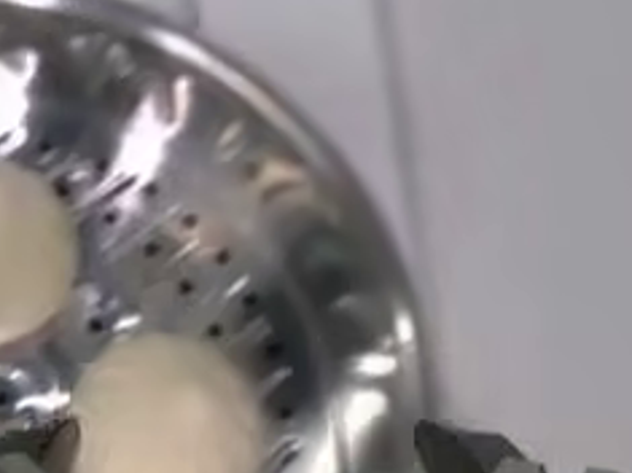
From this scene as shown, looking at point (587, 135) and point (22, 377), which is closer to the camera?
point (22, 377)

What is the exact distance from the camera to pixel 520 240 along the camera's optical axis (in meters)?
0.561

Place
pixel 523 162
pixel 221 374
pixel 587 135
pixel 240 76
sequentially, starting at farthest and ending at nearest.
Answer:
pixel 523 162 → pixel 587 135 → pixel 240 76 → pixel 221 374

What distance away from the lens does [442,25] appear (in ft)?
2.246

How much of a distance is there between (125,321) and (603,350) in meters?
0.258

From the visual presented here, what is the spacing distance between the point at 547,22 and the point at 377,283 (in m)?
0.292

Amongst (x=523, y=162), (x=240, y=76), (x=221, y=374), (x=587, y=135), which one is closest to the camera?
(x=221, y=374)

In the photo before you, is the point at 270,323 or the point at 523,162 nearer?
the point at 270,323

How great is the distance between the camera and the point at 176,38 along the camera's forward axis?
37.0 centimetres

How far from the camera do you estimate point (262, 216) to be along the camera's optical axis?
380 millimetres

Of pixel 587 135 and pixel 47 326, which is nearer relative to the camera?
pixel 47 326

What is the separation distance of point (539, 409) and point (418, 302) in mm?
217

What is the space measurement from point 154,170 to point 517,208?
0.863 ft

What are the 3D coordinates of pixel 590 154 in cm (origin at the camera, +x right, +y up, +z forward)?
(14.9, 4.5, 51.2)

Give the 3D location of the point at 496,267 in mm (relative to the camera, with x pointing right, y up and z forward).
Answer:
(112, -20, 582)

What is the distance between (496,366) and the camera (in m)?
0.569

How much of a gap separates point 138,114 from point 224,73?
0.044 meters

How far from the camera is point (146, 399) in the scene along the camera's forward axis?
1.025 ft

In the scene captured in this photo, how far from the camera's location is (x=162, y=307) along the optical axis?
0.374m

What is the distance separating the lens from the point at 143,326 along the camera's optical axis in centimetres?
36.7

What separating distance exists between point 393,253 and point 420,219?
323 mm

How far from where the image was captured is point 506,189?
0.580 metres

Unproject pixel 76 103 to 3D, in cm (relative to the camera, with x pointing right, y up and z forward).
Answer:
(-10.5, 5.8, 38.2)
